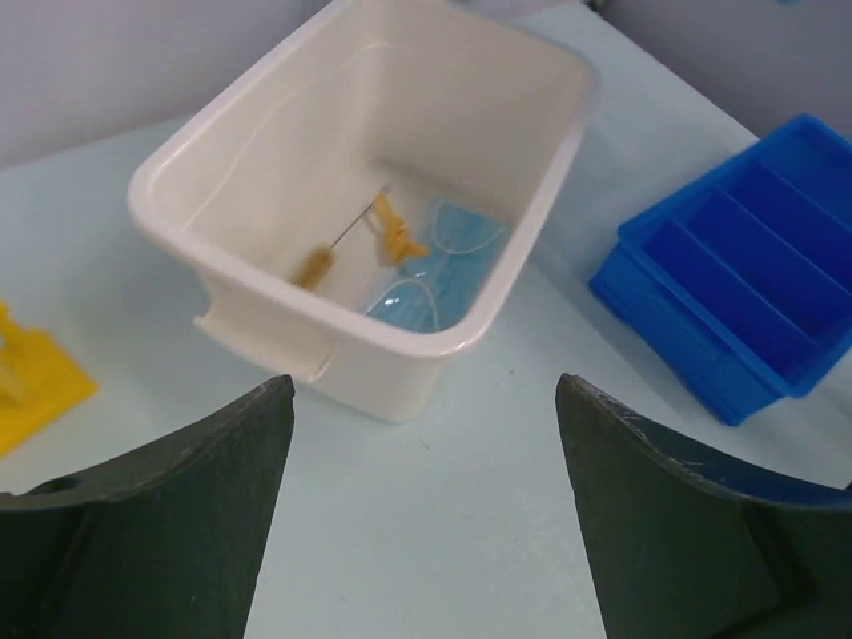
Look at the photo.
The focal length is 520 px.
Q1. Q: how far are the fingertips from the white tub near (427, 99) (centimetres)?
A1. 44.3 cm

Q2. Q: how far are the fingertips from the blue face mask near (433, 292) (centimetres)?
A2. 35.7 cm

